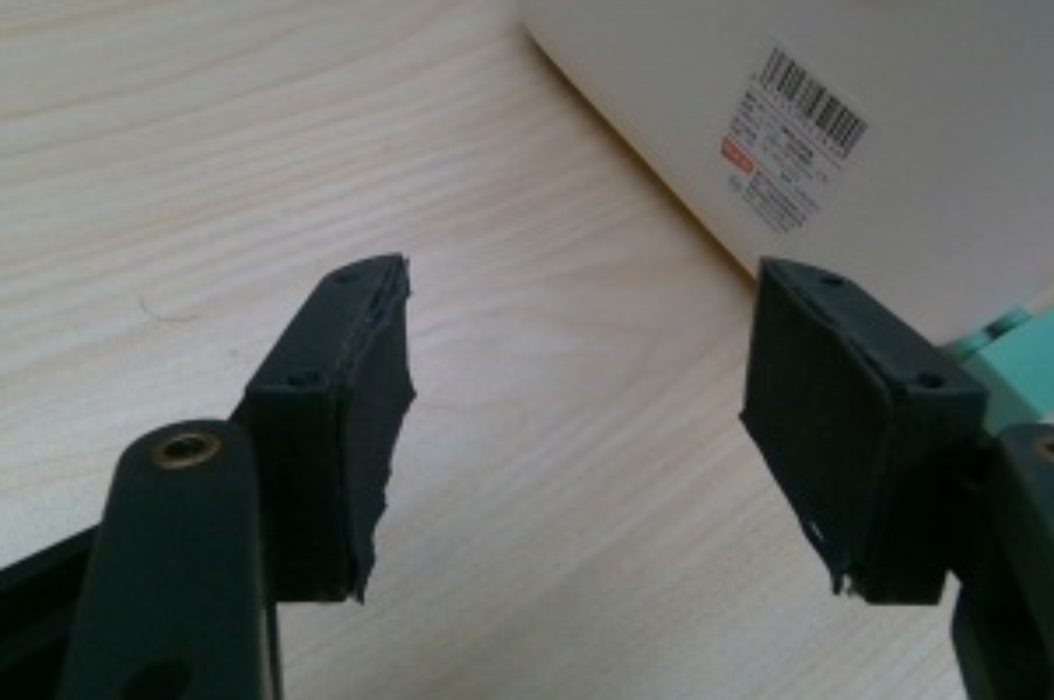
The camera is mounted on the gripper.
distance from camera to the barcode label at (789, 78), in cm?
about 14.7 cm
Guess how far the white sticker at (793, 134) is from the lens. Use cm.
about 15.3 cm
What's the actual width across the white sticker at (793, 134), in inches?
about 1.0 in
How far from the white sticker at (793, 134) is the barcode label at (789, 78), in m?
about 0.012 m
